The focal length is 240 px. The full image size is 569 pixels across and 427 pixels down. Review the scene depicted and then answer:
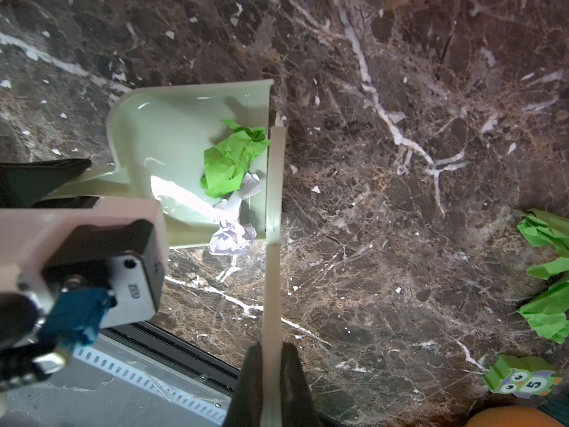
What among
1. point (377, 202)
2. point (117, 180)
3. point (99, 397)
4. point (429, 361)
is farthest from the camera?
point (99, 397)

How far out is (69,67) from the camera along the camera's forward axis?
0.181 m

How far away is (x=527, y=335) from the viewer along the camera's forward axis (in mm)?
306

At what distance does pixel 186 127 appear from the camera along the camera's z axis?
0.624 feet

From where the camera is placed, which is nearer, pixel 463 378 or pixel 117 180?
pixel 117 180

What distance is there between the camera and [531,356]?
0.321m

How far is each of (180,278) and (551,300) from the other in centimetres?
39.0

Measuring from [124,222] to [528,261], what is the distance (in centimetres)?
36.0

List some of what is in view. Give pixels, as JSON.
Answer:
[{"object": "sweeper", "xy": [274, 185]}]

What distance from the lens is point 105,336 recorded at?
29.8 centimetres

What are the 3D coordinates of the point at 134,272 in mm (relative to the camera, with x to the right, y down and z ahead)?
(-53, 19, 80)

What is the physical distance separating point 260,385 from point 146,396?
41.3 centimetres

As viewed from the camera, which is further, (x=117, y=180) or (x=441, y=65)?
(x=441, y=65)

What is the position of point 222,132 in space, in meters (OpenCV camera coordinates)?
(-0.052, -0.062, 0.197)

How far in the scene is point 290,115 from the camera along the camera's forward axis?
20.1 cm

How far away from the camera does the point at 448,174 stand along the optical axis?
224mm

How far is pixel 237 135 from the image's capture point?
0.605 feet

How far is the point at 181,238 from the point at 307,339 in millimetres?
200
